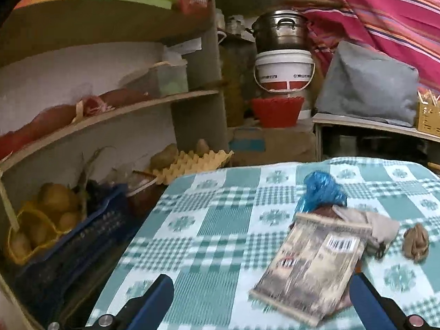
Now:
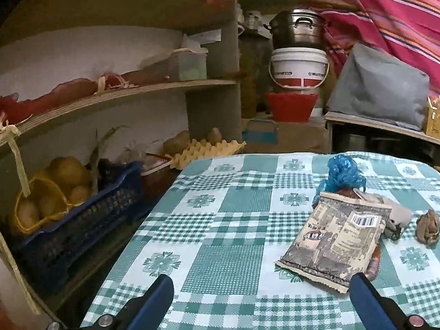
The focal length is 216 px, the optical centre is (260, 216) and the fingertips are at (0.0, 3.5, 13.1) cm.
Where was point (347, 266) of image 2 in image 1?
[319, 297]
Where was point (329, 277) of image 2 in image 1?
[300, 307]
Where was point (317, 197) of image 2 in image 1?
[295, 216]
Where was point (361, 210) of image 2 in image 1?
[339, 231]
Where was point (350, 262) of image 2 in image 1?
[322, 293]
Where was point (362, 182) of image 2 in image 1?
[342, 197]
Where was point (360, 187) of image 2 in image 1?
[341, 203]
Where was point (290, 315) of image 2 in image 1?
out of view
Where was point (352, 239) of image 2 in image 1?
[327, 266]
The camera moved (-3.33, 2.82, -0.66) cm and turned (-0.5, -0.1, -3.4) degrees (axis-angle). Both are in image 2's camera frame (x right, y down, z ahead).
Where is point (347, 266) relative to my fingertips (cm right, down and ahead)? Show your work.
Same point in image 1: (319, 297)
Lens distortion: too large to triangulate
Depth by eye ≈ 19.1 cm
Right of the camera ≈ 8.4 cm
Down from the camera ≈ 4.9 cm
From the fingertips = (right, down, depth) - fingertips = (8.4, 4.9, 19.1) - (0.0, 3.5, 13.1) = (8.4, 1.4, 6.0) cm
Between the fingers? no
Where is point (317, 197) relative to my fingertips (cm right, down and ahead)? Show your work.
Same point in image 1: (295, 216)
Lens distortion: small
Corrected for the turn = (295, 216) rotated by (0.5, 0.1, 3.4) degrees = (295, 216)
Disparity in x = 295 - 317 = -22 px
Pixels from centre = 295 - 260 = 35 px
Depth = (focal length · move right - pixels from centre · move ahead) / disparity = (216 · (-3.33) - 35 · (-0.66)) / (-22) = (-719.28 - (-23.1)) / (-22) = -696.18 / (-22) = 31.6 cm
Right of the camera ≈ 8.6 cm
Down from the camera ≈ -2.8 cm
From the fingertips = (right, down, depth) - fingertips = (8.6, -2.8, 31.6) - (0.0, 3.5, 13.1) = (8.6, -6.3, 18.5) cm
Between the fingers? no
